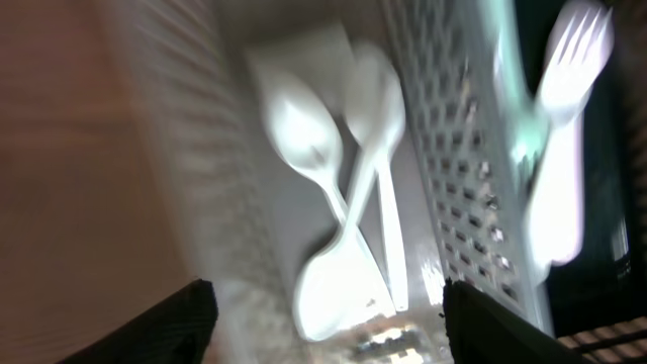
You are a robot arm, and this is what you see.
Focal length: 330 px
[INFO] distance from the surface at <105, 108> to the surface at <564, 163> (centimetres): 29.8
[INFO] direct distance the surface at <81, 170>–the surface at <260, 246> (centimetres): 13.0
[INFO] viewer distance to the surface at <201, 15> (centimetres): 20.9
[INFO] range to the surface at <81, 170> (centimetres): 21.8
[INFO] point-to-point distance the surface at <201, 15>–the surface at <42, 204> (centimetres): 16.6
